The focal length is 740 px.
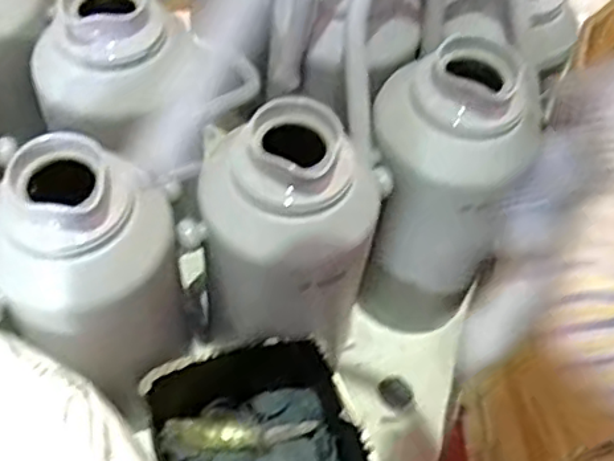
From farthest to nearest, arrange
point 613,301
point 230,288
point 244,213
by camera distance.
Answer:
point 230,288
point 244,213
point 613,301

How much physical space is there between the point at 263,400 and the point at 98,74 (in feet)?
1.196

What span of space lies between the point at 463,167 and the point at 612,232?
358mm

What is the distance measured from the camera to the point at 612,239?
0.286m

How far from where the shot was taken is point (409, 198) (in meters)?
0.695

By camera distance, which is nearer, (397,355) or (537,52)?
(537,52)

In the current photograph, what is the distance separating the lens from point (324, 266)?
24.38 inches

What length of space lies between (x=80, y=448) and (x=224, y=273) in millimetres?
193

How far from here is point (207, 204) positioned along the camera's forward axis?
622 mm

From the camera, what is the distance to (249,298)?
0.665m

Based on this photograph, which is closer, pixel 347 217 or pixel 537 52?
pixel 347 217

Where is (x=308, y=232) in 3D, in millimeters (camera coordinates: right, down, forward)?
(2, 2, 591)

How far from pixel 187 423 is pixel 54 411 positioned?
0.753 ft

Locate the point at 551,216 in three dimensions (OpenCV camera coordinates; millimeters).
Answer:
(97, -6, 299)

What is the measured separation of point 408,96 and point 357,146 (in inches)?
2.54

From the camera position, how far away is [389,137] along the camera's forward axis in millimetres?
685

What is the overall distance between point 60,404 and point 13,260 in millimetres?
116

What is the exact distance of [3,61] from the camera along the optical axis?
75.3cm

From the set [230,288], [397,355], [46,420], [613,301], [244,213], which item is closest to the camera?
[613,301]

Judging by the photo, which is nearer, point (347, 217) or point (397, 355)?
point (347, 217)

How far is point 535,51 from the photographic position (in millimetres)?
734

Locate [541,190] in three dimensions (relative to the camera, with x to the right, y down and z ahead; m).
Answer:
(0.094, -0.016, 0.302)

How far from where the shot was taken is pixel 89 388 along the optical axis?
1.941 feet
